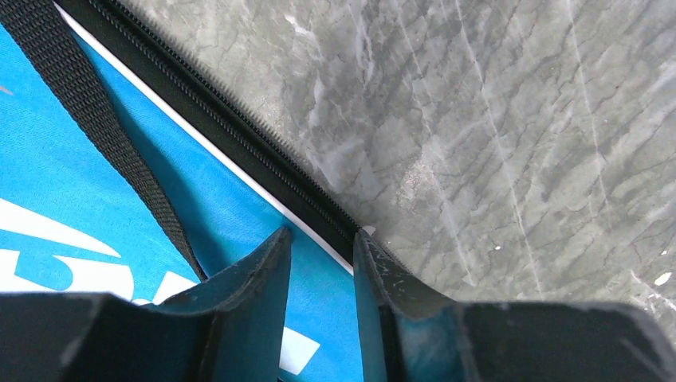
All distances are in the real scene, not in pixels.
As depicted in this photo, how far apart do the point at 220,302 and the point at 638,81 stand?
0.161 m

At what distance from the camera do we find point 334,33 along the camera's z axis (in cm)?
12.4

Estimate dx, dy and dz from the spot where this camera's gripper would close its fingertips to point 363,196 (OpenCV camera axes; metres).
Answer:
(0.018, -0.016, 0.001)

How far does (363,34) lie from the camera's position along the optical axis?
4.87 inches

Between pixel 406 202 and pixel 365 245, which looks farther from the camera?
pixel 406 202

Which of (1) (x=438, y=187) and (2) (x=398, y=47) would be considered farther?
(1) (x=438, y=187)

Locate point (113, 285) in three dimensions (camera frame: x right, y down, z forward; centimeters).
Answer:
(-10.7, 4.4, 16.3)

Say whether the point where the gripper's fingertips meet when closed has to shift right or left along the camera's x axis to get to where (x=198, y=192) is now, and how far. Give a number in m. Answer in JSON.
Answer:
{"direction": "left", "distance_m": 0.050}

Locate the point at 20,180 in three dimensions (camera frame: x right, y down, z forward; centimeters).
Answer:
(-13.1, -0.5, 14.1)

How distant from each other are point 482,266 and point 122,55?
0.563 feet

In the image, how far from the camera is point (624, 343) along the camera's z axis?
32 millimetres

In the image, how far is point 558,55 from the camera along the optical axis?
0.406 ft

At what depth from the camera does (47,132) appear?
0.430 ft

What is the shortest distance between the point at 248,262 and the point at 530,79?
0.120m

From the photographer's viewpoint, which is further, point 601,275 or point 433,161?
point 601,275

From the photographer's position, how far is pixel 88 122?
125 mm

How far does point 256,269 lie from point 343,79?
0.077 m

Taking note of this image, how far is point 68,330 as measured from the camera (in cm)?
3.2

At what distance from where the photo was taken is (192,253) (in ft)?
0.489

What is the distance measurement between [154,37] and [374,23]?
0.265 ft

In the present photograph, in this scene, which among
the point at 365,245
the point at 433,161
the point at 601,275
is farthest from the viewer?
the point at 601,275

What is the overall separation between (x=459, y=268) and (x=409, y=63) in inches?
3.82

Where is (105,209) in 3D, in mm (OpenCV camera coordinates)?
(-99, 7, 146)

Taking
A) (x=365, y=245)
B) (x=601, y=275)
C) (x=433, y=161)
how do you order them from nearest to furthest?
(x=365, y=245) → (x=433, y=161) → (x=601, y=275)

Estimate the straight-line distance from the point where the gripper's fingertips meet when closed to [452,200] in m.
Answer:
0.058

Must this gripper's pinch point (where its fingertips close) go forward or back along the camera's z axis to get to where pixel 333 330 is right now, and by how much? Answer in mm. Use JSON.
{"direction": "forward", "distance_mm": 19}

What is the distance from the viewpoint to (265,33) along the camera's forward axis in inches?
4.92
